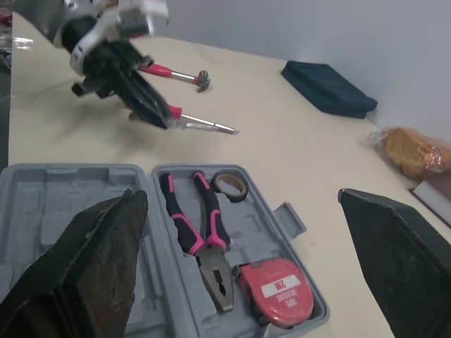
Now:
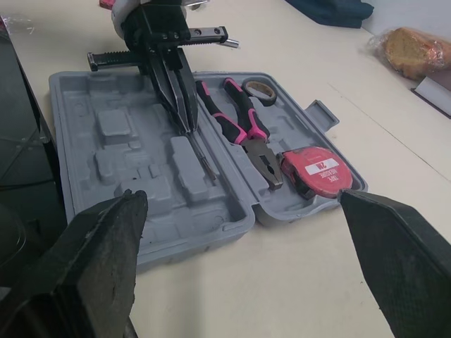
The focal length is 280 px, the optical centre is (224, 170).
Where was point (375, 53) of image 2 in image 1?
[375, 148]
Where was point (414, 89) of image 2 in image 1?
[412, 189]
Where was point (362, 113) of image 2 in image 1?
hidden
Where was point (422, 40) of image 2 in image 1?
[420, 144]
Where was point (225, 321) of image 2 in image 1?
out of view
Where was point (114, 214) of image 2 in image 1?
on the gripper
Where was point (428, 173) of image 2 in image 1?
hidden
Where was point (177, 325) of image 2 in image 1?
out of view
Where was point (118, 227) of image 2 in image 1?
on the gripper
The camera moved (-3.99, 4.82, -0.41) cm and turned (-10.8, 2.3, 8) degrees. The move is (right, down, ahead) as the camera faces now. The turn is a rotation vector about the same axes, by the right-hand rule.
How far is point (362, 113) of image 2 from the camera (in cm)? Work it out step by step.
Match in image 1: hidden, so can't triangulate
Depth by eye ≈ 42.5 cm
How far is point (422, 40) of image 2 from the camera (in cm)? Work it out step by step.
Match in image 1: (420, 144)
Lens distortion: small
With the camera's turn undone = (420, 144) rotated by (10.8, -2.3, -8) degrees = (403, 64)
Disparity in y = 64 - 40 = 24 px
Pixels from centre = 64 - 170 = -106 px
Depth = (focal length × move down - pixels from centre × move ahead) / disparity = (280 × 4.82 - (-106) × (-0.41)) / 24 = (1349.6 - 43.46) / 24 = 1306.14 / 24 = 54.4 cm
